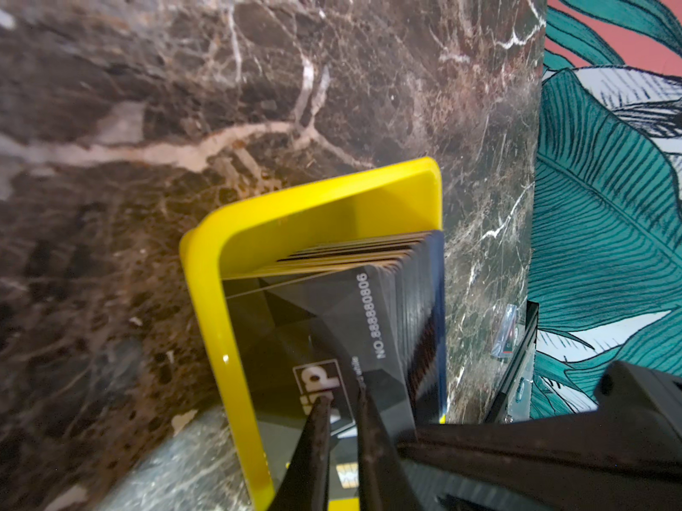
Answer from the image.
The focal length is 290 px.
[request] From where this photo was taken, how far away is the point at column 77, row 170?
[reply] Somewhere near 6.7 cm.
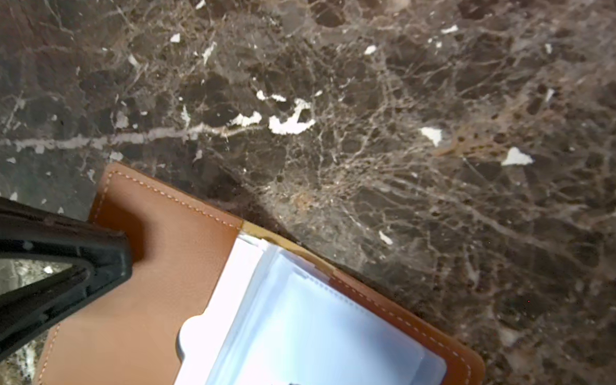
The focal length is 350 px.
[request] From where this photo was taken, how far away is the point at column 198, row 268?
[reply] Somewhere near 14.5 cm.
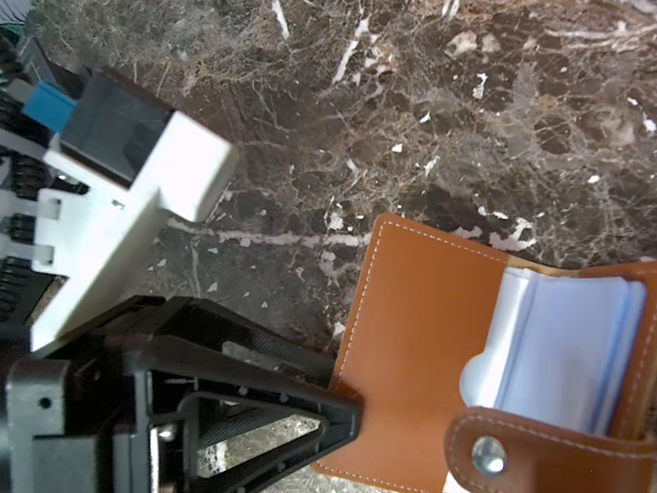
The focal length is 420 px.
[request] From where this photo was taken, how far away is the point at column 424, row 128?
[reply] Somewhere near 22.0 cm.
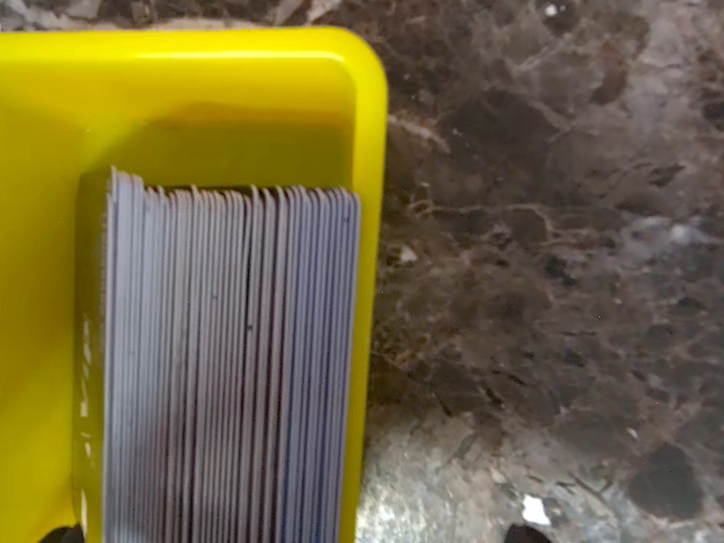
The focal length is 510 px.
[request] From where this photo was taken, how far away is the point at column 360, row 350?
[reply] Somewhere near 9.5 cm.
